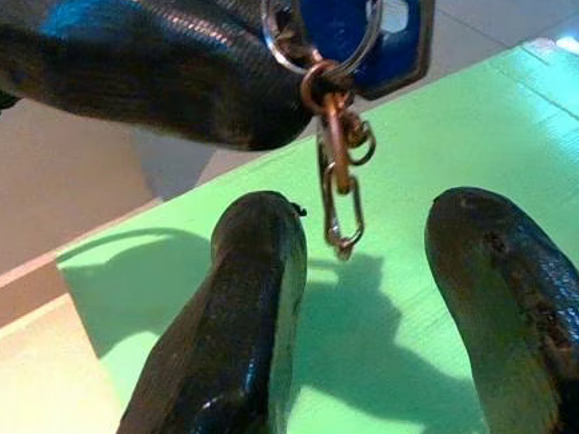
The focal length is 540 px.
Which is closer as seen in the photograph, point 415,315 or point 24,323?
point 415,315

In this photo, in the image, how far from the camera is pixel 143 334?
30.6 centimetres

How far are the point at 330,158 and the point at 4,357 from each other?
1.054 meters

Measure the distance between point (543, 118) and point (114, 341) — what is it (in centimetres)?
34.9

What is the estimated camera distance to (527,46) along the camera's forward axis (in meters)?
0.468

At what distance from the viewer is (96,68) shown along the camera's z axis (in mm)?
91

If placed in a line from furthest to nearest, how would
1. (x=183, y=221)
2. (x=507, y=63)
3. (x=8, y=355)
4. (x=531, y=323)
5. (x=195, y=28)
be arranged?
(x=8, y=355)
(x=507, y=63)
(x=183, y=221)
(x=195, y=28)
(x=531, y=323)

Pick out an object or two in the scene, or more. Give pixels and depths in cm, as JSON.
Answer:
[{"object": "keys", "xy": [355, 18], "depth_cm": 8.0}]

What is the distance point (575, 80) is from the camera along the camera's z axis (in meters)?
0.432

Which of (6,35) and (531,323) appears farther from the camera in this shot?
(6,35)

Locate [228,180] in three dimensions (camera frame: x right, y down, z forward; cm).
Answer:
(-4.2, -2.5, 37.4)

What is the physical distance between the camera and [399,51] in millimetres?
79

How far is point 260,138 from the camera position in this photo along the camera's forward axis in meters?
0.088

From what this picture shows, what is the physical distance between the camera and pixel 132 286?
327mm

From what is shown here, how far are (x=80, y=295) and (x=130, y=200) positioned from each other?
717 mm

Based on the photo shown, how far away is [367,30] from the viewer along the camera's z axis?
0.264 ft

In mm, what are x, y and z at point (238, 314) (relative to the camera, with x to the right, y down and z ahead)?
(-6, 12, 66)

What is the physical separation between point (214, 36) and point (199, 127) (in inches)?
0.61
